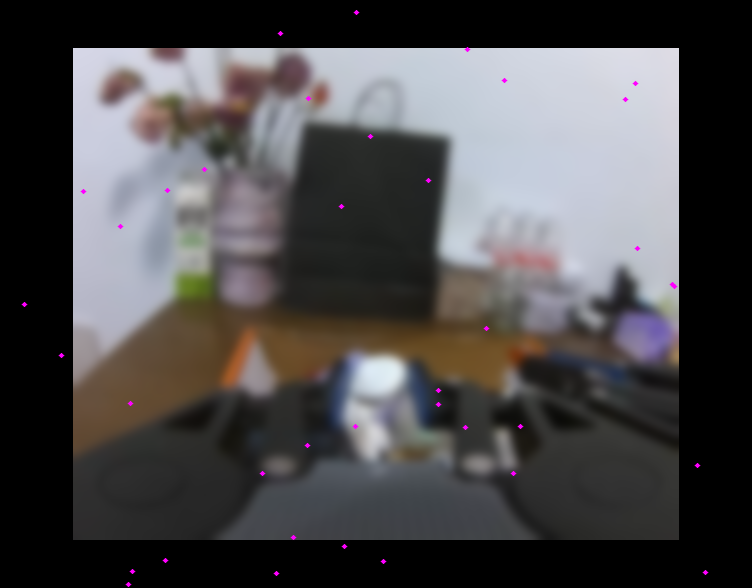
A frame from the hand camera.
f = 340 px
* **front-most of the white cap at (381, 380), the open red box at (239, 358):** The white cap
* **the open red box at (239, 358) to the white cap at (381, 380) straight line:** 7.3 inches
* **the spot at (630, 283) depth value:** 28.1 inches
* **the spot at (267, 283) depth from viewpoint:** 23.6 inches
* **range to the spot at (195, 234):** 21.8 inches
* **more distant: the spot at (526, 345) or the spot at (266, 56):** The spot at (266, 56)
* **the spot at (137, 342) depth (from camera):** 15.9 inches
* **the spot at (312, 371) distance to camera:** 14.8 inches
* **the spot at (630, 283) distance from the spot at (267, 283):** 34.6 inches
